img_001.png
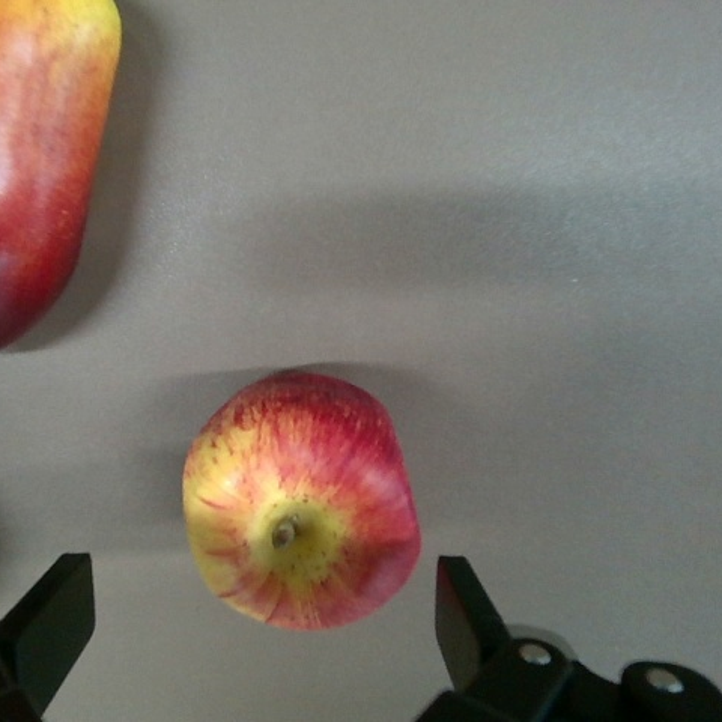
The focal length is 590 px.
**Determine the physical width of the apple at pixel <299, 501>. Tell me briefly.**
Around 6.1 cm, I'd say.

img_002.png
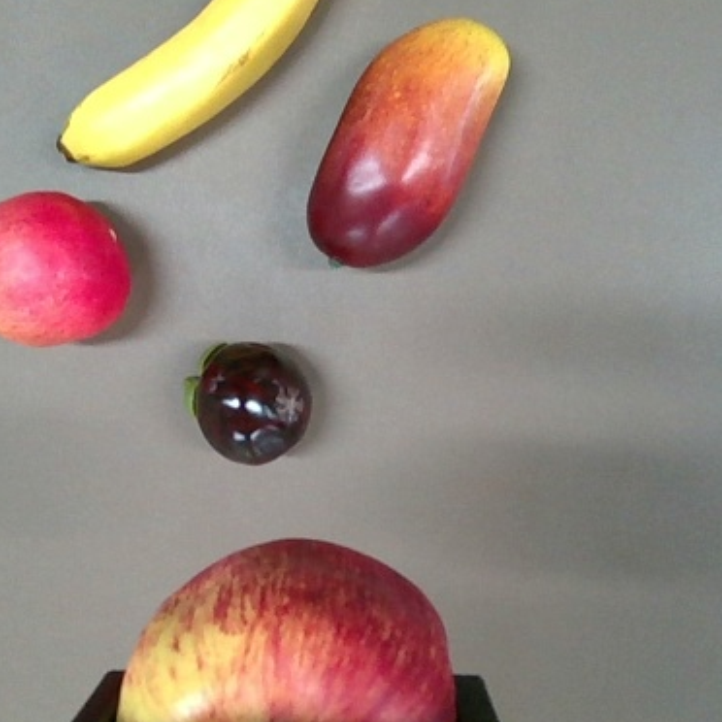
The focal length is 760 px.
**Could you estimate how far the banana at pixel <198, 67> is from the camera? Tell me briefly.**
34.5 cm or so.

